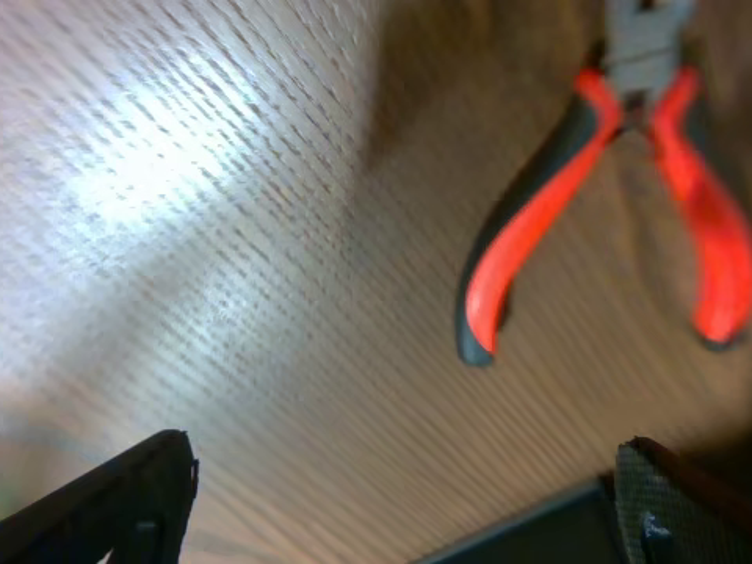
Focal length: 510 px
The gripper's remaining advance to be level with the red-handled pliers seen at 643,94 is 4.7 cm.
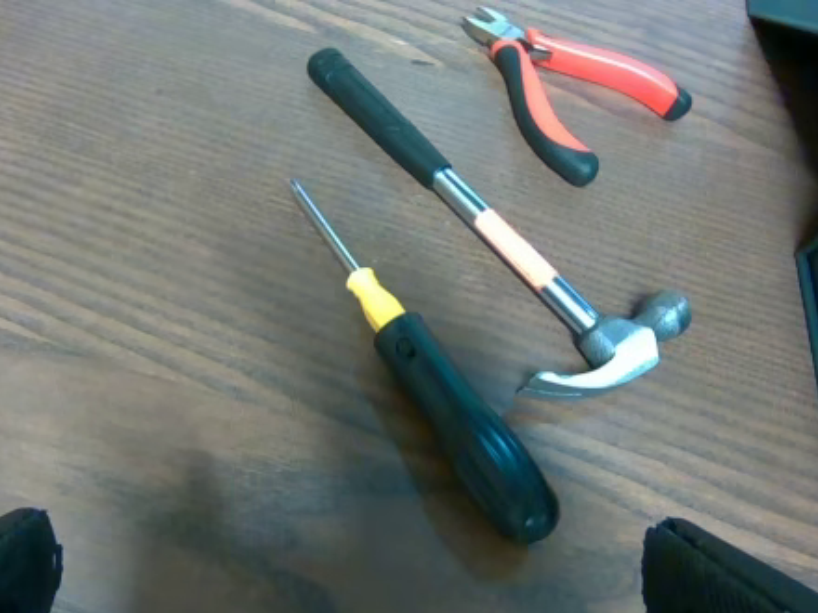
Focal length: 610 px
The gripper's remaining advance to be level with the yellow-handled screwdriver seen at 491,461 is 6.6 cm.
